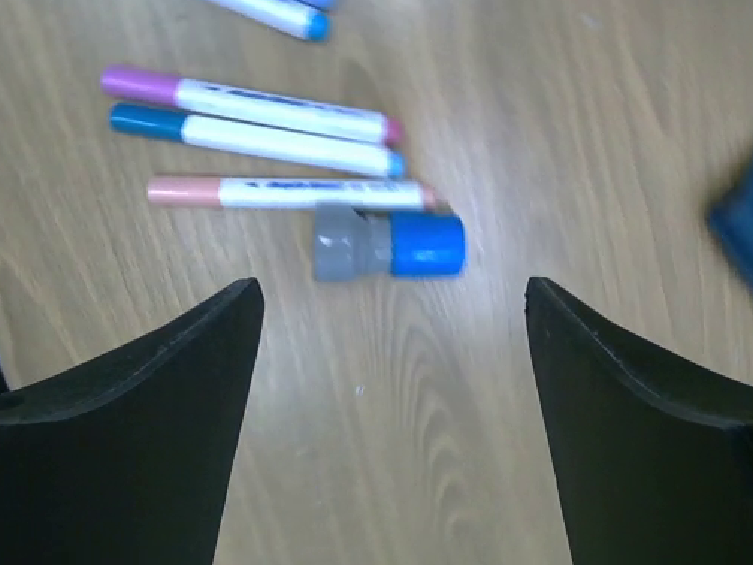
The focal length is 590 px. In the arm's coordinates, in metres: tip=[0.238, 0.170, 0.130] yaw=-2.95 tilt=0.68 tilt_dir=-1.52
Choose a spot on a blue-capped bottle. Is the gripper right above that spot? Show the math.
Blue-capped bottle: pixel (389, 244)
Going straight down, the gripper lands at: (372, 213)
Error right in the image: about 0.006 m
Error up in the image: about -0.012 m
Image right, in the arm's axes = (cos(yaw), sin(yaw)) = (cos(-2.95), sin(-2.95)) = (-0.982, -0.190)
Image up, in the arm's axes = (-sin(yaw), cos(yaw)) = (0.190, -0.982)
Move = error right * image right + error up * image up = 0.006 * (-0.982, -0.190) + (-0.012) * (0.190, -0.982) = (-0.008, 0.011) m
New position = tip + move = (0.238, 0.170) + (-0.008, 0.011) = (0.230, 0.181) m
Length of the move = sqrt((-0.008)^2 + 0.011^2) = 0.014 m
Lined up (within 0.02 m)? 0.014 < 0.02, so yes
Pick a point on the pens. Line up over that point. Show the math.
Pens: pixel (254, 138)
Going straight down, the gripper lands at: (372, 213)
Error right in the image: about -0.049 m
Error up in the image: about 0.031 m
Image right, in the arm's axes = (cos(yaw), sin(yaw)) = (cos(-2.95), sin(-2.95)) = (-0.982, -0.190)
Image up, in the arm's axes = (-sin(yaw), cos(yaw)) = (0.190, -0.982)
Move = error right * image right + error up * image up = -0.049 * (-0.982, -0.190) + 0.031 * (0.190, -0.982) = (0.054, -0.021) m
New position = tip + move = (0.238, 0.170) + (0.054, -0.021) = (0.292, 0.149) m
Length of the move = sqrt(0.054^2 + (-0.021)^2) = 0.058 m
Lined up before the move (within 0.02 m)? 0.058 >= 0.02, so no
